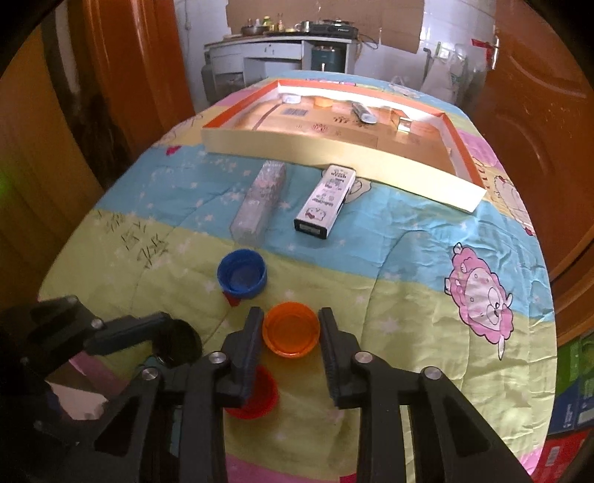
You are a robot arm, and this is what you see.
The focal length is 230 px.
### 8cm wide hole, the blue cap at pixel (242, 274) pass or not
yes

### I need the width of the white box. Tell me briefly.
Looks like 2.6cm.

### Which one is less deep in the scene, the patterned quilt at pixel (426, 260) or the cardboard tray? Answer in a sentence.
It's the patterned quilt.

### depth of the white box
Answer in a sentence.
I'd estimate 16.7cm.

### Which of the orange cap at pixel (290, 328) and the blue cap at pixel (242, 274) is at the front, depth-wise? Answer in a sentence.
It's the orange cap.

